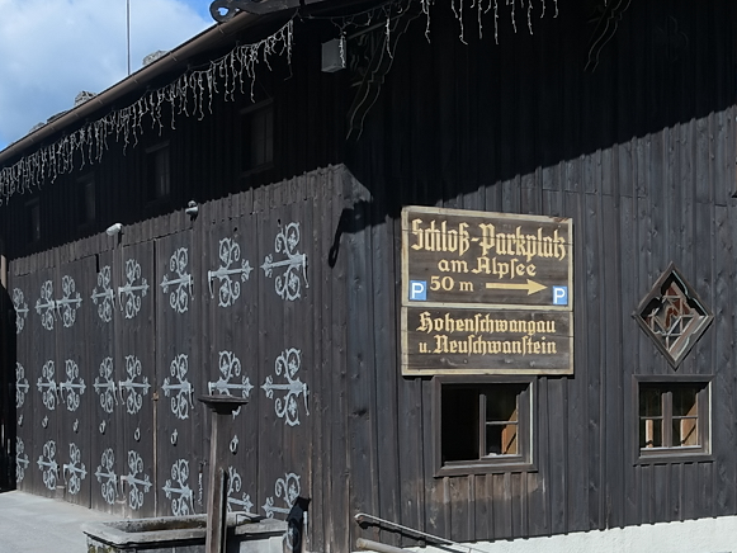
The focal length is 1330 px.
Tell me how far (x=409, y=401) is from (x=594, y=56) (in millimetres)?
4220

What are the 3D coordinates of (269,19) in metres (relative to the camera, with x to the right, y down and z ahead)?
(-0.83, -2.15, 11.21)

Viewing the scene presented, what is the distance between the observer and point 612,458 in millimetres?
13531

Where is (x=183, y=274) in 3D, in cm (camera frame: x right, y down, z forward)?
(-205, -3, 1519)

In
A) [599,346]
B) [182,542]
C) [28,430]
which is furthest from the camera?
[28,430]

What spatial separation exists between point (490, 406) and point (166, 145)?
5.21 m

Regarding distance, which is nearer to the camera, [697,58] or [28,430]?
[697,58]

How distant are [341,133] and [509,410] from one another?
10.6ft

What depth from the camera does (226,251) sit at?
1419 cm

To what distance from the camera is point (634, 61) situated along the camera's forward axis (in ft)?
46.3

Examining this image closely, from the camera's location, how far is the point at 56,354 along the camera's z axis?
770 inches

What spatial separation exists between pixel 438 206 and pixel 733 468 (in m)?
4.90

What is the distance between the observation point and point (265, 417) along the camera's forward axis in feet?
43.6

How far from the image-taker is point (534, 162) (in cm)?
1320

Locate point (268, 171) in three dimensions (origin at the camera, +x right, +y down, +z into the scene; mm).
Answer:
(-985, -1040, 13321)

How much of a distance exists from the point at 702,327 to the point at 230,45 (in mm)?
6042

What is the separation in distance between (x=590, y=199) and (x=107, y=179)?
7029 millimetres

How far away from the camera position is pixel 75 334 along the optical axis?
18775 millimetres

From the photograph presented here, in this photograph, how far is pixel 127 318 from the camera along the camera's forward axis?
16830 millimetres

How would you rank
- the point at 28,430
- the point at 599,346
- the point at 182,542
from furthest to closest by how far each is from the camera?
the point at 28,430 → the point at 599,346 → the point at 182,542

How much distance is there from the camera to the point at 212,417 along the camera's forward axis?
12003mm

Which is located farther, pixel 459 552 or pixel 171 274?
pixel 171 274

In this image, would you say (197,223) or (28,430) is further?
(28,430)
